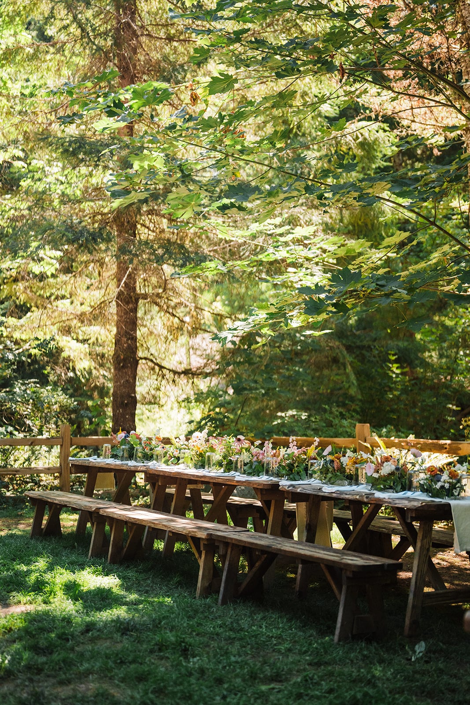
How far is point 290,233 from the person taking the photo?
665 centimetres

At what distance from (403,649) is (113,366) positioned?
7451 millimetres

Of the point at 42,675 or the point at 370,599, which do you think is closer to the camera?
the point at 42,675

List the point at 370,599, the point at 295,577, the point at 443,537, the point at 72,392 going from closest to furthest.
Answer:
the point at 370,599, the point at 443,537, the point at 295,577, the point at 72,392

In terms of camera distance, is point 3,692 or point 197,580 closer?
point 3,692

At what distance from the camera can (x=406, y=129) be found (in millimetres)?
8234

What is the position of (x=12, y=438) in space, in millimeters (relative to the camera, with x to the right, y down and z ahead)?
(-3790, 1460, 11289)

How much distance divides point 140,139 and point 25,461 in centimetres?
890

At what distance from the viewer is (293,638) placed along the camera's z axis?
13.6 ft

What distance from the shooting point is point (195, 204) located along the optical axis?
4719 millimetres

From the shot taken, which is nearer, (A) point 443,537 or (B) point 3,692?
(B) point 3,692

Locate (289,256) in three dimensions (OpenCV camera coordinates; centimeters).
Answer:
(51, -90, 622)

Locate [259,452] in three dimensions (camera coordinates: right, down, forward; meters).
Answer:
(0.23, 0.95, 6.31)

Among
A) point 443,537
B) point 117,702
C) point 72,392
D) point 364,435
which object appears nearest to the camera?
point 117,702

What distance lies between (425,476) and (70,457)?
26.8ft

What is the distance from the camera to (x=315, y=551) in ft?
14.4

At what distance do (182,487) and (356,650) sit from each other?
3.28 m

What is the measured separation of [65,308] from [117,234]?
167cm

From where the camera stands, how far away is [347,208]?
5.74 m

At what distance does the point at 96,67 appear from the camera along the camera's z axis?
9.96 metres

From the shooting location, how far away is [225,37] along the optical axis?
459 centimetres

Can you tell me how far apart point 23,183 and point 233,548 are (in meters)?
6.77

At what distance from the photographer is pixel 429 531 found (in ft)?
15.0
